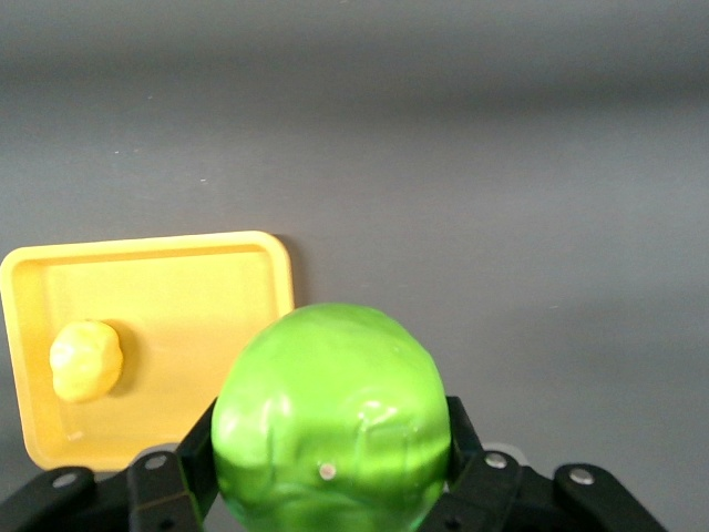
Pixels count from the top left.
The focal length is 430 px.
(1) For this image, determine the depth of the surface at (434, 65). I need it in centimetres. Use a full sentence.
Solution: Looking through the camera, the surface at (434, 65) is about 44.6 centimetres away.
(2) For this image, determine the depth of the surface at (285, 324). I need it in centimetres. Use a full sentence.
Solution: Looking through the camera, the surface at (285, 324) is about 14.8 centimetres away.
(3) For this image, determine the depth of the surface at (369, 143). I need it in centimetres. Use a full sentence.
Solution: Looking through the camera, the surface at (369, 143) is about 45.9 centimetres away.
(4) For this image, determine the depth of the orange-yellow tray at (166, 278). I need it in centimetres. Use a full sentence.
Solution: Looking through the camera, the orange-yellow tray at (166, 278) is about 48.7 centimetres away.
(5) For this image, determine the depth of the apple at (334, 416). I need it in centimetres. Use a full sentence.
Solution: Looking through the camera, the apple at (334, 416) is about 12.5 centimetres away.
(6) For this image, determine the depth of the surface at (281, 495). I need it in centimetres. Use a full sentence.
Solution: Looking through the camera, the surface at (281, 495) is about 12.5 centimetres away.
